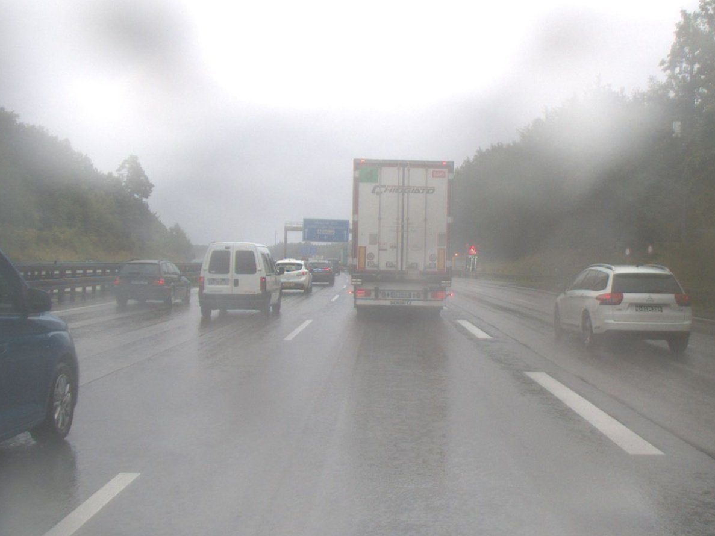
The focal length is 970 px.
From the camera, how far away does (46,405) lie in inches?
301

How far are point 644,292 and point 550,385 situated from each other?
430cm

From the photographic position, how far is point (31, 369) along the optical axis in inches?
285

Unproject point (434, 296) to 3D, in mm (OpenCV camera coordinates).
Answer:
(1996, 700, 25024)

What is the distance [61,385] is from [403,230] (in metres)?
17.6

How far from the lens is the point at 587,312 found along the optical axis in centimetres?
1741

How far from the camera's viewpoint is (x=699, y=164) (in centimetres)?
4607

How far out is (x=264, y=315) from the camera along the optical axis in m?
25.0

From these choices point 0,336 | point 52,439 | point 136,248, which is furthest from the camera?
point 136,248

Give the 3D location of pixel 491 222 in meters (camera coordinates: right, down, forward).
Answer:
(3.45, -1.11, 24.74)

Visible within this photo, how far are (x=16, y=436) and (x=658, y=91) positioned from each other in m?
50.8

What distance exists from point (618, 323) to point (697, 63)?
39947 mm

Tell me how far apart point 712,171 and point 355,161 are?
27.4m

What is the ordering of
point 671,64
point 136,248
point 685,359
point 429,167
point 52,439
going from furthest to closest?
point 671,64 > point 136,248 > point 429,167 > point 685,359 > point 52,439

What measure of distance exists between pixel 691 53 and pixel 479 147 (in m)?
31.5

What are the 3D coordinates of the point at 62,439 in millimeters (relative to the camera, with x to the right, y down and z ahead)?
(-2349, 1299, 7939)

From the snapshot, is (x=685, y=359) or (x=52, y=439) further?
(x=685, y=359)

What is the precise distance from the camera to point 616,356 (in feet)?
51.4

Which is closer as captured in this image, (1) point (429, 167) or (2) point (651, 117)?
(1) point (429, 167)

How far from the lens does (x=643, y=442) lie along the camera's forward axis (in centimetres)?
831

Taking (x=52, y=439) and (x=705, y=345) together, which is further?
(x=705, y=345)

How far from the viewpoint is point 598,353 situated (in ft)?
52.1

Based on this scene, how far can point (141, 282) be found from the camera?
29.8 metres
